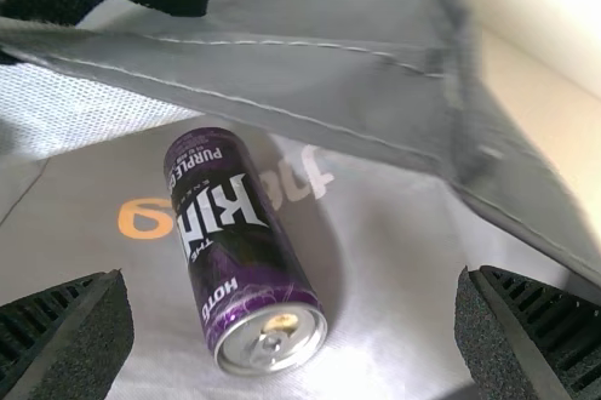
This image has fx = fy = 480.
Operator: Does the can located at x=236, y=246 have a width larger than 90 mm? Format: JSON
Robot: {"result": false}
